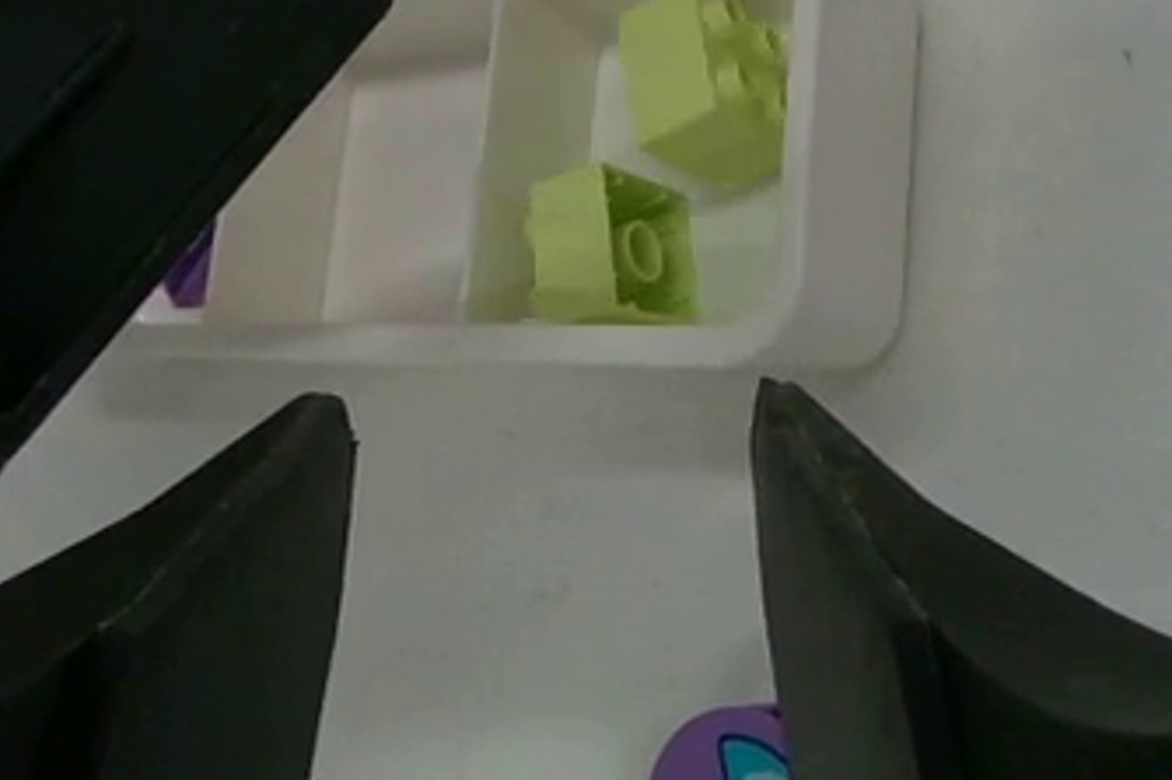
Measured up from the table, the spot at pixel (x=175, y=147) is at 148 millimetres.
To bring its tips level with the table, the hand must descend 135 millimetres.
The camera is 251 millimetres above the table.
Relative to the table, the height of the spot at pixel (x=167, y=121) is 149 millimetres.
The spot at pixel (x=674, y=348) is 63 millimetres above the table.
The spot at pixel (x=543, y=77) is 26 millimetres above the table.
